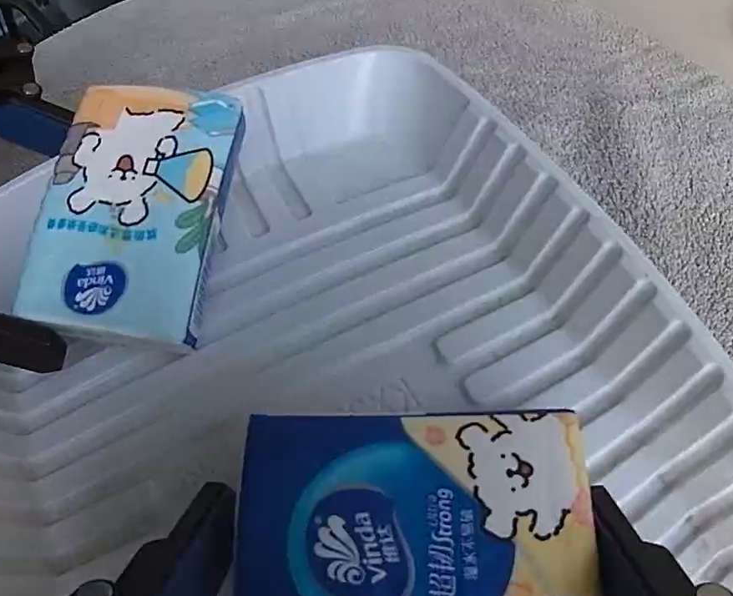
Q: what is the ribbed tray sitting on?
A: a grey fuzzy cloth surface
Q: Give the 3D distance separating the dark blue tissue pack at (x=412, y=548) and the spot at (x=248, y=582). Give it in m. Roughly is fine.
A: roughly 0.03 m
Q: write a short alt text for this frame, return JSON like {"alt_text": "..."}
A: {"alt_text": "Two Vinda tissue packs with cartoon dog prints and a ribbed white tray, seen from a gripper camera"}
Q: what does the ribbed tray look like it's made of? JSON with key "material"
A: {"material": "plastic"}
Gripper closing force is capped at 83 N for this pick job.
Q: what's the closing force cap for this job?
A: 83 N
